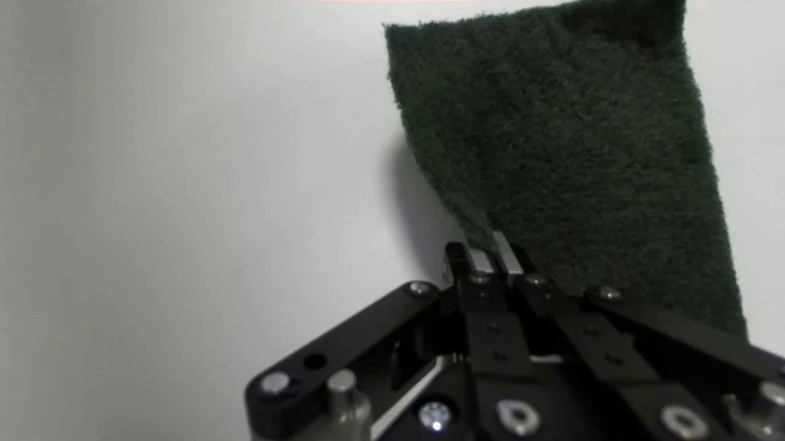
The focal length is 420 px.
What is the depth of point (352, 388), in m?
0.086
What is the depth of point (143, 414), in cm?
19.9
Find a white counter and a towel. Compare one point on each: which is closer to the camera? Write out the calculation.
White counter: at (245, 184), depth ≈ 19.2 cm
Towel: at (577, 154), depth ≈ 16.5 cm
Compare the depths: 16.5 < 19.2
Answer: towel
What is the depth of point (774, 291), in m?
0.181
